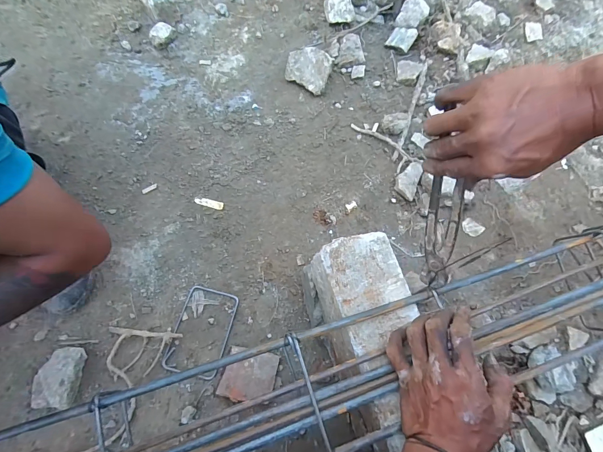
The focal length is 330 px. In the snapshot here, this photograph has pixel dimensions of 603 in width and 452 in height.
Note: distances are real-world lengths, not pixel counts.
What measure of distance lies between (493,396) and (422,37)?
2.773ft

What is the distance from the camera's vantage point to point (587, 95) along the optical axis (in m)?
0.252

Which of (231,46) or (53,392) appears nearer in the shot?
(53,392)

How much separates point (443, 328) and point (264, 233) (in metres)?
0.387

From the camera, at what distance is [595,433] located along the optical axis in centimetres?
54.7

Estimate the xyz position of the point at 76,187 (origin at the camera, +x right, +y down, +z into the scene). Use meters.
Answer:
(-0.447, -0.077, 0.649)

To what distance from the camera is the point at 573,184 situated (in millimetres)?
695

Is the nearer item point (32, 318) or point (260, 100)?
point (32, 318)

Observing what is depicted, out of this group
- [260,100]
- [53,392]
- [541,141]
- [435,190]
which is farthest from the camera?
[260,100]

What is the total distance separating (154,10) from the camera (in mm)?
784

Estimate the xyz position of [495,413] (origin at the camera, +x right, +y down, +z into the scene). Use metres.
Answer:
(0.195, 0.189, 0.329)

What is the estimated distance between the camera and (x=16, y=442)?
477 millimetres

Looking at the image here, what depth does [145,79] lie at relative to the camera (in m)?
0.768

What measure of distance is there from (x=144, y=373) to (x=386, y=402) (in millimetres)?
398

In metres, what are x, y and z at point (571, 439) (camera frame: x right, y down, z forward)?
(0.453, 0.359, 0.548)

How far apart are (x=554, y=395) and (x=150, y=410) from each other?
676mm

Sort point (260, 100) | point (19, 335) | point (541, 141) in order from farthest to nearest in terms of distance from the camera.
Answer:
point (260, 100)
point (19, 335)
point (541, 141)

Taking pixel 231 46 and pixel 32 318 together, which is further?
pixel 231 46

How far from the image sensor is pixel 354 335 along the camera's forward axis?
0.405 meters

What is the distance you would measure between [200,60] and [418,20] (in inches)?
22.12

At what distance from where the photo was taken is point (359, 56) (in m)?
0.812

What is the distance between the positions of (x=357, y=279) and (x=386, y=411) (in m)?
0.156

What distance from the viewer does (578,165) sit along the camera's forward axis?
0.710 meters
